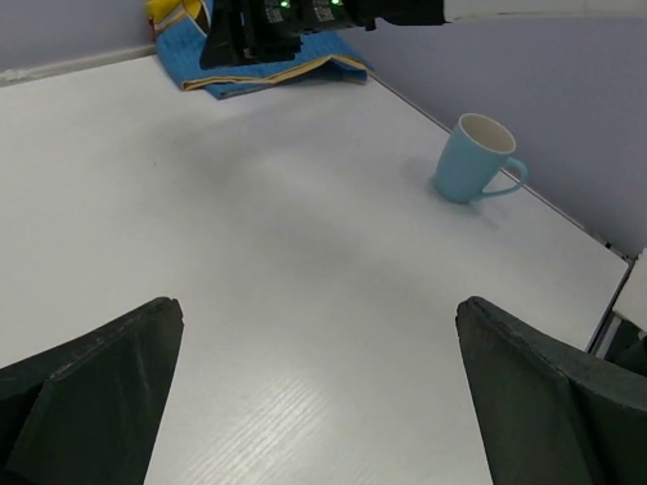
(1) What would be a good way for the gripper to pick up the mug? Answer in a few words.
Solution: Gently, by the handle or rim
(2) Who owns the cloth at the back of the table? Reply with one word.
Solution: Unknown
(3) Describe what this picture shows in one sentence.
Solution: A light blue mug stands on a white table near a blue cloth with yellow edging, with part of a black robot device above and two dark gripper fingers in the foreground.
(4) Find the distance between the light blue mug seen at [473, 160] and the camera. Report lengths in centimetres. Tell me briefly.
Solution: The camera sees the light blue mug seen at [473, 160] at a depth of 64.1 centimeters.
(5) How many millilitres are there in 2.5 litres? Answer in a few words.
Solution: 2500 millilitres
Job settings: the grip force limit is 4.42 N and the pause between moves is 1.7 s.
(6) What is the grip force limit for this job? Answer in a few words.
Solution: 4.42 N
